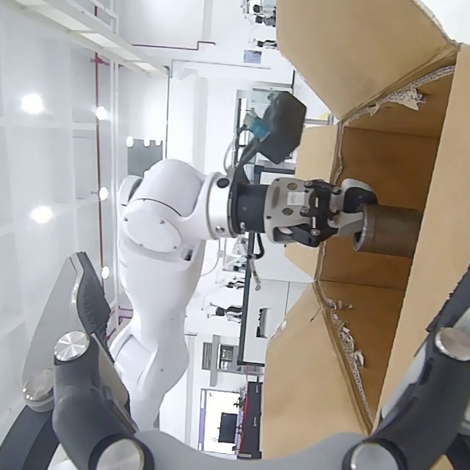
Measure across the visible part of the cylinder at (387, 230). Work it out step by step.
Actual size ≈ 5.0 cm
Edge pixels: (384, 254), (391, 206)
Size in the image = √((391 − 384)² + (254 − 206)²) = 49 px
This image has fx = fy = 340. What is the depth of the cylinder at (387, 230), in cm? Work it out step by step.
Depth = focal length × actual size ÷ size in the image = 340 × 5.0 ÷ 49 = 34.7 cm
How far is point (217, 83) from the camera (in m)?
4.992
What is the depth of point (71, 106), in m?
4.645
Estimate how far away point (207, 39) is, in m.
4.798
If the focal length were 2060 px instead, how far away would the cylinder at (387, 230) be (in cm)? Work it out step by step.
Depth = focal length × actual size ÷ size in the image = 2060 × 5.0 ÷ 49 = 210.2 cm
